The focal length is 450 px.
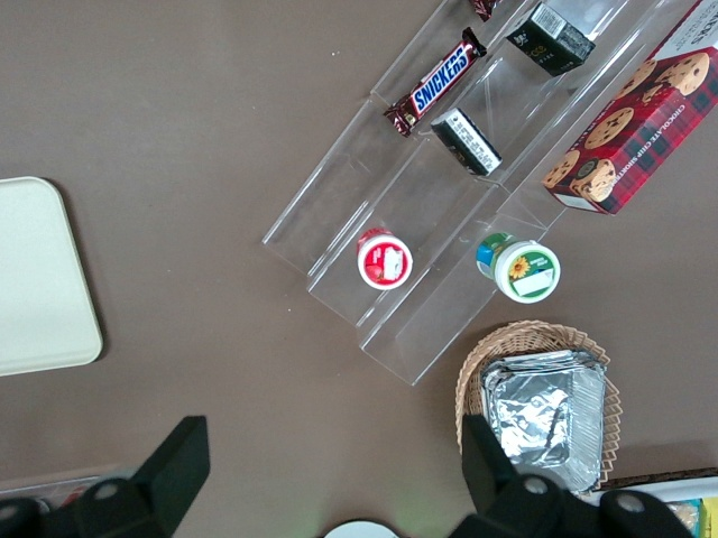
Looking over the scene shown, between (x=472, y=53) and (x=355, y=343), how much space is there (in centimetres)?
39.6

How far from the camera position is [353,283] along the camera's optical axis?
1.975 ft

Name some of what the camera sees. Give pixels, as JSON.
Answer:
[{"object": "tray", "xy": [39, 279]}]

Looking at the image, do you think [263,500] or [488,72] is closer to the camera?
[488,72]

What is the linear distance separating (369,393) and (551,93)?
18.58 inches

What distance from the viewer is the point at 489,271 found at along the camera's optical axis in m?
0.405

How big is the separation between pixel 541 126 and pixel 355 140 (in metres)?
0.234

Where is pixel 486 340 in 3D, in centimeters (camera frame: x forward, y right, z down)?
(60.8, 16.5, 10.2)

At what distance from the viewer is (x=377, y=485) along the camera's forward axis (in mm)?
688

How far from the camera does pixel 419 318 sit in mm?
594

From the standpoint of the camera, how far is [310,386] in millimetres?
645

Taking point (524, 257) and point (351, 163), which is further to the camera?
point (351, 163)

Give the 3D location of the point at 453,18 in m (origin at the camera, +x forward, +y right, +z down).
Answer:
(0.542, 0.106, -0.300)

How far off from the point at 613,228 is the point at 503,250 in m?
0.321

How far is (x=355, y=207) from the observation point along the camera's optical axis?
23.23 inches

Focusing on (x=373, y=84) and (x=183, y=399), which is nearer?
(x=373, y=84)

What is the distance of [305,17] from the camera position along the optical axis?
53.6 centimetres

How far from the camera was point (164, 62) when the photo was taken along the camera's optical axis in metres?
0.538
